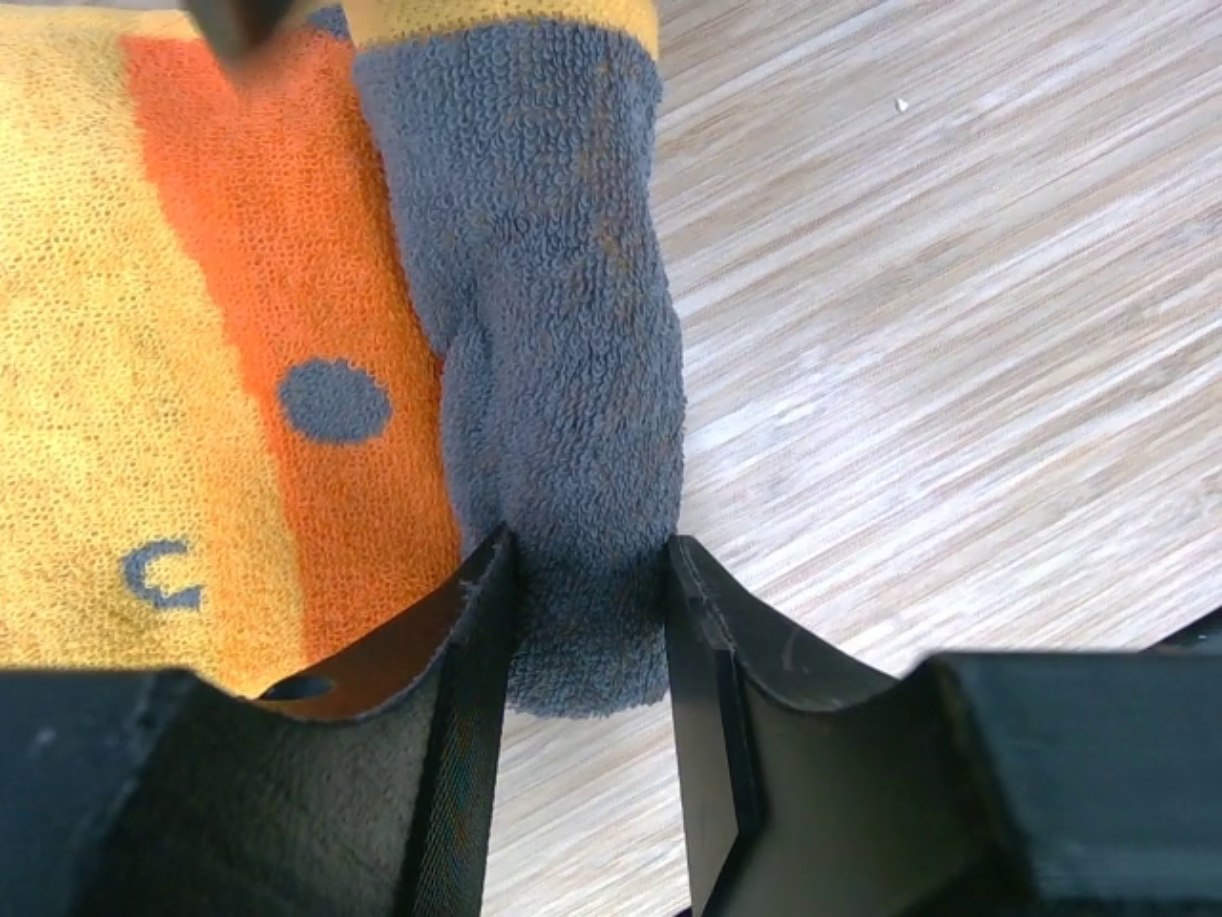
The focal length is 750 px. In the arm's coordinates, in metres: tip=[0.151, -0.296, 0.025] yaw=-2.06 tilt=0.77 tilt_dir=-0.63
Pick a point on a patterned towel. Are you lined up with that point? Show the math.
Patterned towel: pixel (260, 447)
Going straight down, the gripper lands at: (595, 554)
Offset right in the image ≈ -0.067 m
Offset up in the image ≈ 0.021 m
Image right, in the arm's axes = (cos(yaw), sin(yaw)) = (cos(-2.06), sin(-2.06)) = (-0.470, -0.883)
Image up, in the arm's axes = (-sin(yaw), cos(yaw)) = (0.883, -0.470)
Move = offset right × image right + offset up × image up = -0.067 × (-0.470, -0.883) + 0.021 × (0.883, -0.470) = (0.050, 0.049) m
New position = tip + move = (0.151, -0.296) + (0.050, 0.049) = (0.201, -0.247) m
Length of the move = √(0.050² + 0.049²) = 0.070 m
Lined up (within 0.02 m)? 0.070 ≥ 0.02, so no
